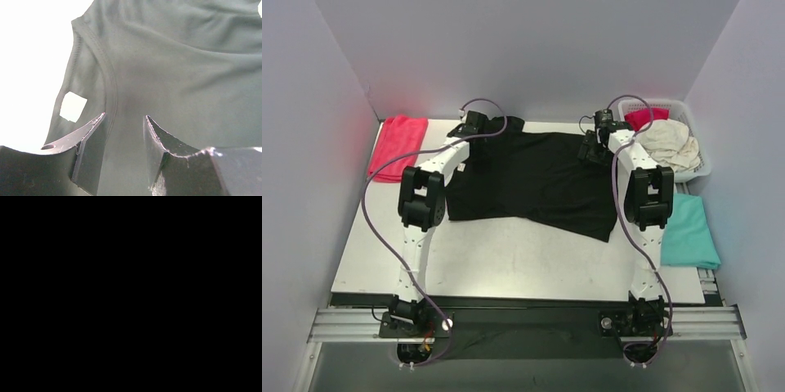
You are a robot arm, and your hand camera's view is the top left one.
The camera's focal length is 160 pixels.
Q1. Let's figure out how wide the label at 73,106 is. (in inches)
A1. 1.1

Q2. Depth reading at the label at 73,106 (inches)?
A2. 8.6

